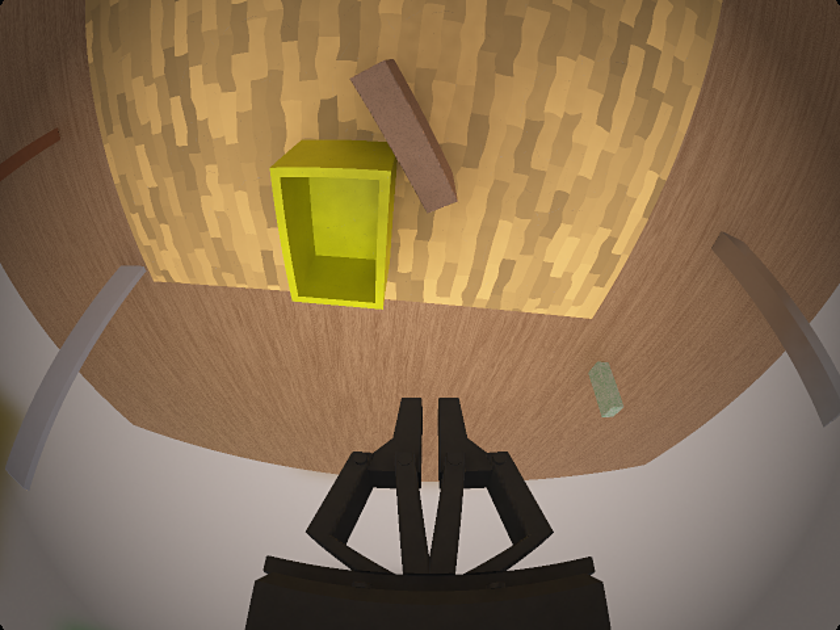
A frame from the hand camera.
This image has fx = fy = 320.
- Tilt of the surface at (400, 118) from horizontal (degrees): 0
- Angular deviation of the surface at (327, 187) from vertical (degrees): 90
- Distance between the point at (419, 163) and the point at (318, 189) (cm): 12.0
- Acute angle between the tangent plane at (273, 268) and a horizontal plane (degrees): 0
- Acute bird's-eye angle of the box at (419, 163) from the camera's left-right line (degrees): 64
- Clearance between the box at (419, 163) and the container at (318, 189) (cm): 0.5
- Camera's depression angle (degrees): 44
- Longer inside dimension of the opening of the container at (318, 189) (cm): 11.9
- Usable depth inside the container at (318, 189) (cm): 6.6
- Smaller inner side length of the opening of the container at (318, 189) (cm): 7.4
